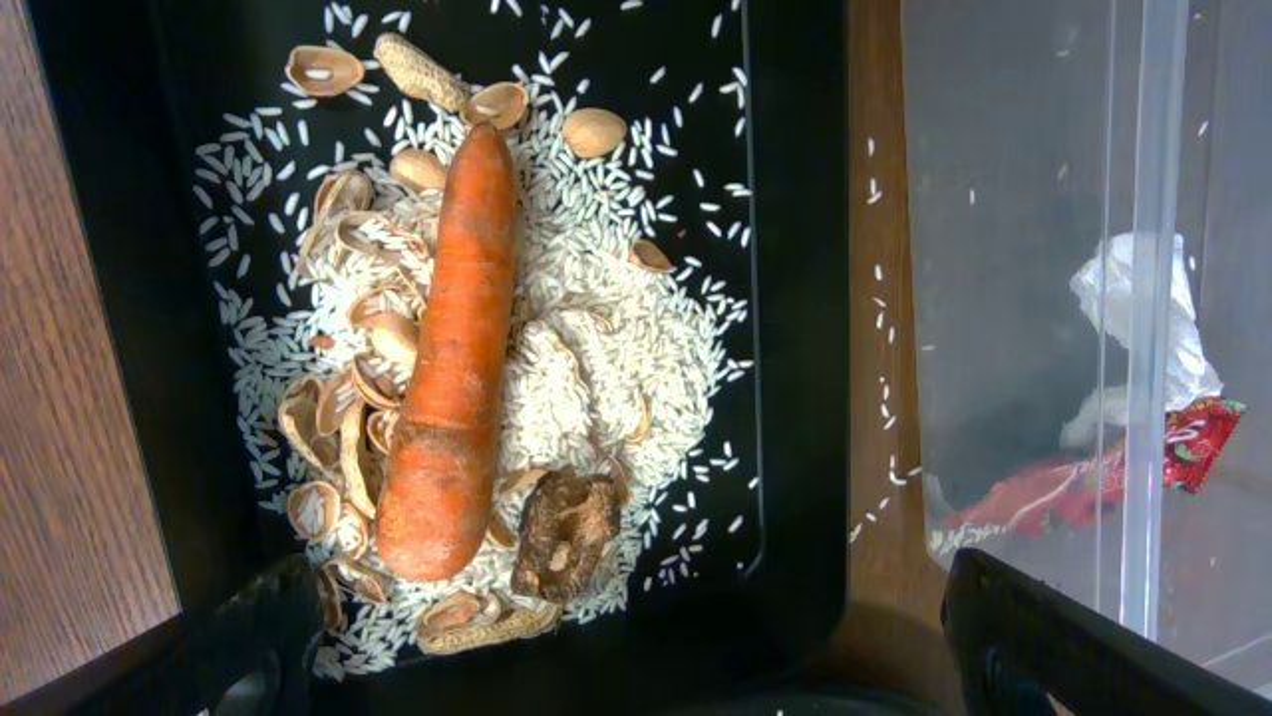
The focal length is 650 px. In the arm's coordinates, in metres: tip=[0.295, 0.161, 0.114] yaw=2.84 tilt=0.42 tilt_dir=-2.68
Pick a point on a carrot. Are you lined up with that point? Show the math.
Carrot: at (456, 358)
Going straight down, the gripper lands at: (522, 412)
Offset right in the image ≈ -0.020 m
Offset up in the image ≈ 0.019 m
Image right, in the arm's axes = (cos(yaw), sin(yaw)) = (cos(2.84), sin(2.84)) = (-0.955, 0.297)
Image up, in the arm's axes = (-sin(yaw), cos(yaw)) = (-0.297, -0.955)
Move = offset right × image right + offset up × image up = -0.020 × (-0.955, 0.297) + 0.019 × (-0.297, -0.955) = (0.013, -0.024) m
Goal = tip + move = (0.295, 0.161) + (0.013, -0.024) = (0.308, 0.137) m
Length of the move = √(0.013² + (-0.024)²) = 0.027 m
Lined up (within 0.02 m)? 0.027 ≥ 0.02, so no
